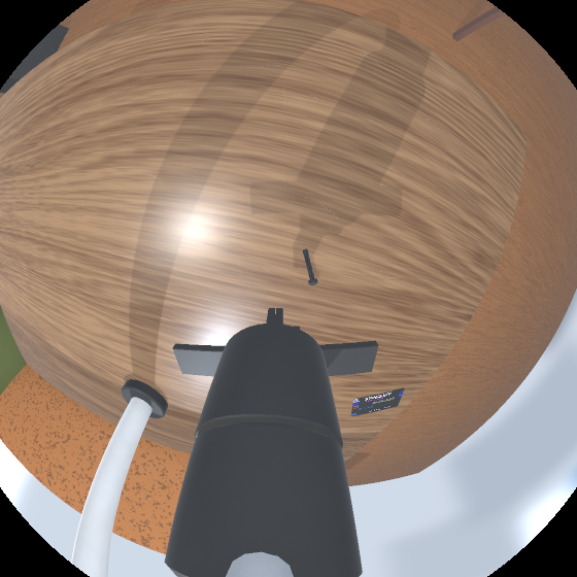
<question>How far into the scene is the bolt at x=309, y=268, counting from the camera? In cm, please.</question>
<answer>approximately 19.5 centimetres</answer>
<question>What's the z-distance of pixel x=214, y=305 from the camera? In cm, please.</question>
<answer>approximately 21.7 centimetres</answer>
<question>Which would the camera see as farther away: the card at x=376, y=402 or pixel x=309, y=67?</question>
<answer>the card at x=376, y=402</answer>
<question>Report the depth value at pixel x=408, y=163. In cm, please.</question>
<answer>approximately 15.6 centimetres</answer>
